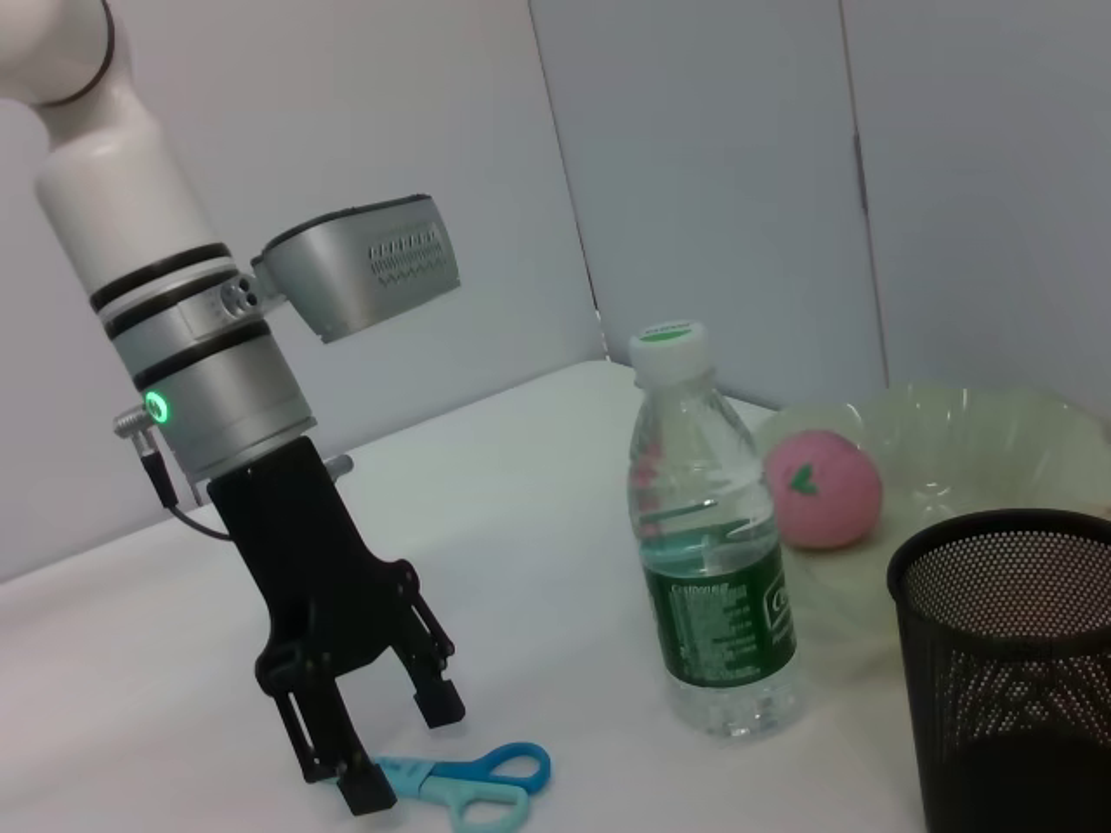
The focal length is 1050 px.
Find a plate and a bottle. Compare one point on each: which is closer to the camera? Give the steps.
Plate: at (990, 443), depth: about 58.3 cm
Bottle: at (710, 556), depth: about 42.4 cm
Comparison: 42.4 < 58.3
Closer to the camera: bottle
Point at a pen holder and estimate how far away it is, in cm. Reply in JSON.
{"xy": [1014, 660], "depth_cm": 31.1}
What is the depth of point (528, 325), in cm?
97.7
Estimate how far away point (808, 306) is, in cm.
71.4
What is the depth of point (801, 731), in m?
0.451
